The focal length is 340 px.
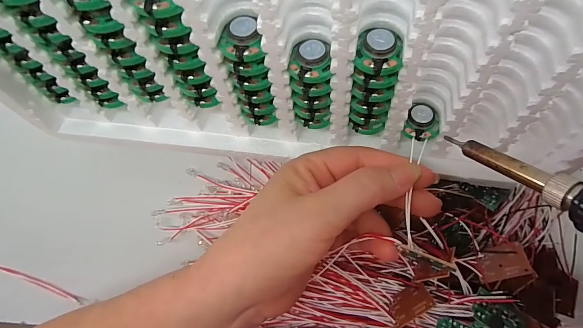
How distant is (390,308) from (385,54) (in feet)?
0.49

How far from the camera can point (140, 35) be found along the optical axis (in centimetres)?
16.9

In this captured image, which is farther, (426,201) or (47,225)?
(47,225)

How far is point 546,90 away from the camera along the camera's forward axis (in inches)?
5.69

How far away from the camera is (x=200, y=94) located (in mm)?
199

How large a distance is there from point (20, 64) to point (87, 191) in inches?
11.41

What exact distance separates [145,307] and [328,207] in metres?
0.11

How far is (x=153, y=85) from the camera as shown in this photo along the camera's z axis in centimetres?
20.2

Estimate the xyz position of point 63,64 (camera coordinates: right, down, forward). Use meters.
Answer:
(-0.123, -0.055, 0.199)

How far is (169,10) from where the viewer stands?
0.15m

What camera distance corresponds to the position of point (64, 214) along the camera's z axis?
1.456ft

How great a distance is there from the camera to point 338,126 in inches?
8.07

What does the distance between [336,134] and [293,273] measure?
0.297ft

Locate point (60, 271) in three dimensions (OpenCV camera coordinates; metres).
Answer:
(-0.280, 0.133, 0.446)

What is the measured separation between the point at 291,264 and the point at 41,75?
0.598 feet

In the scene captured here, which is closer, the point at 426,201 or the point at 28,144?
the point at 426,201

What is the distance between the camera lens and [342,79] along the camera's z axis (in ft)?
0.55

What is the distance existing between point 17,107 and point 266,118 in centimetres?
15.4

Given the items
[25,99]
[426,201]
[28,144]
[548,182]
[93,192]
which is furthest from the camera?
[93,192]

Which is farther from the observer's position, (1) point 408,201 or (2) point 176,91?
(2) point 176,91

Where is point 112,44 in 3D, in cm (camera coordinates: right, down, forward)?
(-8.6, -5.8, 17.4)

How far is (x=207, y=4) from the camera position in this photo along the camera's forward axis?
0.497 feet

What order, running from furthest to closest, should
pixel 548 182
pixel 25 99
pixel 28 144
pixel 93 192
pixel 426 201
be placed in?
pixel 93 192, pixel 28 144, pixel 25 99, pixel 426 201, pixel 548 182
